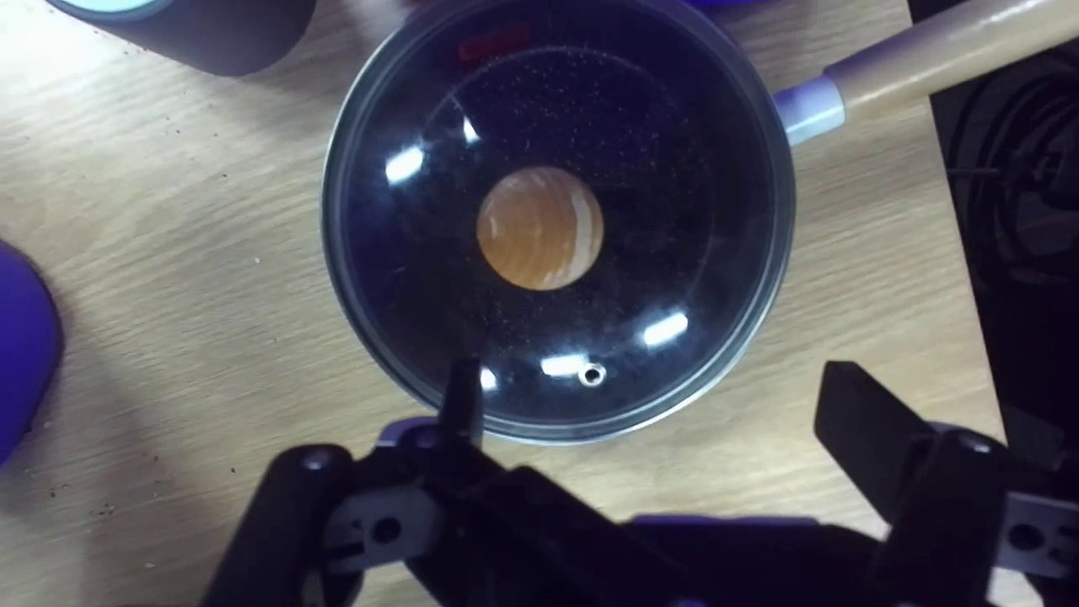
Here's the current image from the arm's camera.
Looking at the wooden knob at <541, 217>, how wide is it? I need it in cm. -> about 3.5 cm
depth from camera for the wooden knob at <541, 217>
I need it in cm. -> about 17.7 cm
